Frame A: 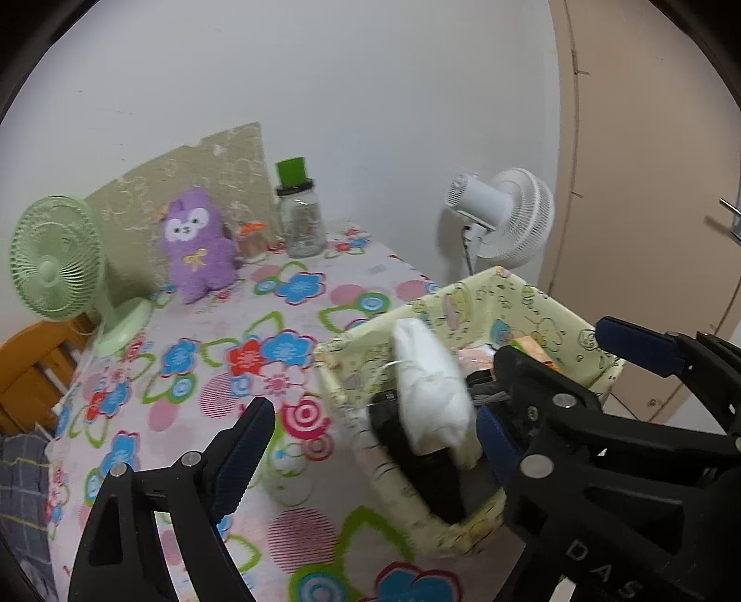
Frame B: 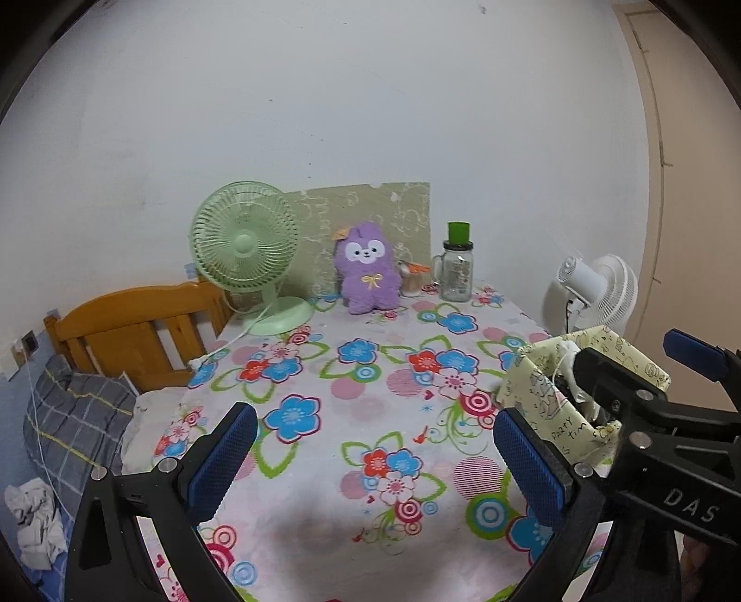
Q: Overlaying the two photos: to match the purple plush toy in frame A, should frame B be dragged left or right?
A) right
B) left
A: B) left
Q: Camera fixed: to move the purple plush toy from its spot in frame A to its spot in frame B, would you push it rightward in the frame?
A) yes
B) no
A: A) yes
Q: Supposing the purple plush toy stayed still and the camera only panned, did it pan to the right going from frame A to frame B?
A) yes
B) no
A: B) no
